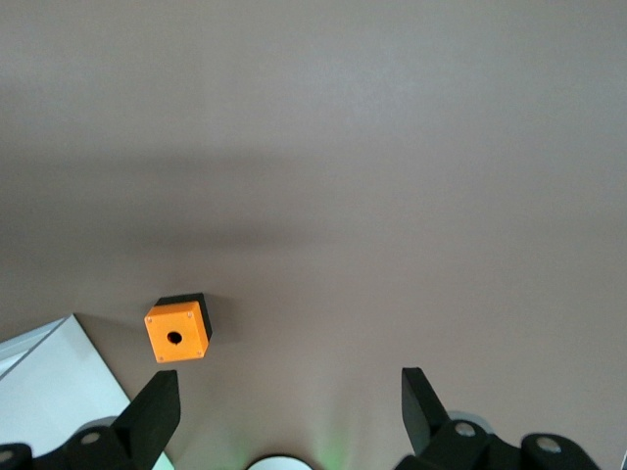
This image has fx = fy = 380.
**Question:** Report the point-to-point distance between pixel (354, 80) and pixel (224, 385). Answer in centimeters.
**Answer:** approx 53.2 cm

**Question:** How far is pixel (117, 352) to pixel (338, 423) (centimeters)?
**Answer:** Straight line: 40.5 cm.

**Question:** What's the camera's distance to pixel (78, 246) (centimeters)?
**Answer:** About 56.8 cm from the camera.

**Question:** I want to know how far pixel (354, 80) is from the camera. Answer in centimeters.
**Answer:** The camera is 51.4 cm from pixel (354, 80).

**Question:** hey which is further back, pixel (224, 385) or pixel (584, 151)
**Answer:** I'd go with pixel (224, 385).

**Question:** How far is pixel (78, 246) away from pixel (273, 305) (centimeters)?
**Answer:** Roughly 30.9 cm in a straight line.

**Question:** Report the depth value at pixel (273, 305). Answer in centimeters.
**Answer:** Roughly 61.1 cm from the viewpoint.

